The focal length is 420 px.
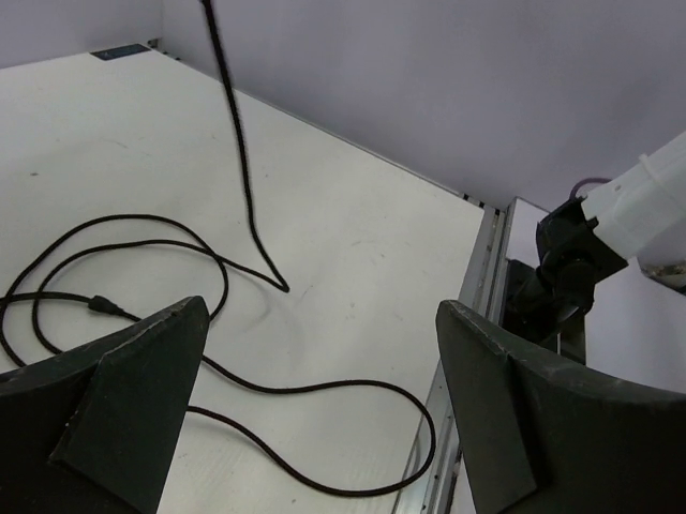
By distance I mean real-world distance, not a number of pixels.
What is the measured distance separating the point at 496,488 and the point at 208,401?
286mm

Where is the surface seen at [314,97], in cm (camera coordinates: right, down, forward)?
(-3.7, -29.9, 76.9)

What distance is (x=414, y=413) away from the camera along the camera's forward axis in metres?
0.380

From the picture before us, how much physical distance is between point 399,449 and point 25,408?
1.095 ft

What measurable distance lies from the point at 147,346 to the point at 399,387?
1.068 feet

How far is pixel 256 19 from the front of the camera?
732 millimetres

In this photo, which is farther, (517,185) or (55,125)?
(517,185)

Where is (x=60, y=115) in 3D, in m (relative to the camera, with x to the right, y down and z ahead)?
(-0.362, -0.193, 0.549)

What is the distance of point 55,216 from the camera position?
0.426m

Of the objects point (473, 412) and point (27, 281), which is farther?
point (27, 281)

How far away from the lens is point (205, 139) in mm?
605

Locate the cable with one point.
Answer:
(266, 390)

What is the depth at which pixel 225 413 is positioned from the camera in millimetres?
333

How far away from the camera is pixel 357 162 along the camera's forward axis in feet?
2.223

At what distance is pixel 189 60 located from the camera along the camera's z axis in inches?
32.59

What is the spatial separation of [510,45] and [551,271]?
1.223 feet

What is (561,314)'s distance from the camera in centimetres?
47.3

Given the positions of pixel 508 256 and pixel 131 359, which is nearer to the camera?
pixel 131 359
